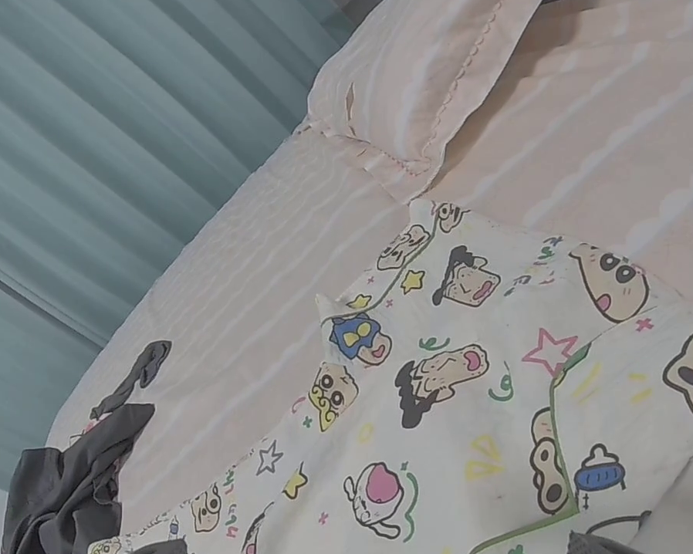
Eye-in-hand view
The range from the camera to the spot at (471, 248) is 265 mm.
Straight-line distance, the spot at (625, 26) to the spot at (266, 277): 516 mm.
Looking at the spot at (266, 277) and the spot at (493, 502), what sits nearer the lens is the spot at (493, 502).
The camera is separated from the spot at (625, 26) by 335 mm.
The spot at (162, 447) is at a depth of 440 mm.
